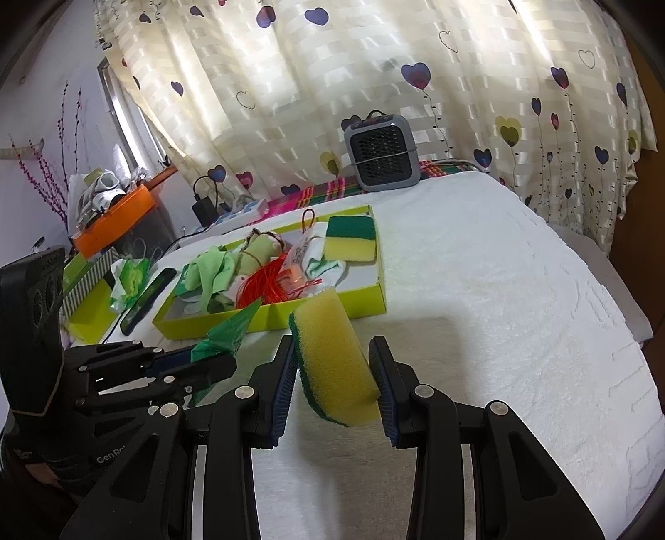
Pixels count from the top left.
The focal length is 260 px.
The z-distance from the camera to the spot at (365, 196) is 43.3 centimeters.
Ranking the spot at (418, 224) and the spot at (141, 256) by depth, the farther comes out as the spot at (141, 256).
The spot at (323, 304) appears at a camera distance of 11.9 centimeters.
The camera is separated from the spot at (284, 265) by 24.5 centimeters.
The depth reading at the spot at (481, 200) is 29.3 centimeters.
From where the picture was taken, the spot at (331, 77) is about 40.0 centimeters away.
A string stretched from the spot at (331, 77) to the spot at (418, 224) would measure 37.0 centimeters.
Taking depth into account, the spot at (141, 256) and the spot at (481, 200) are 79.6 centimeters apart.
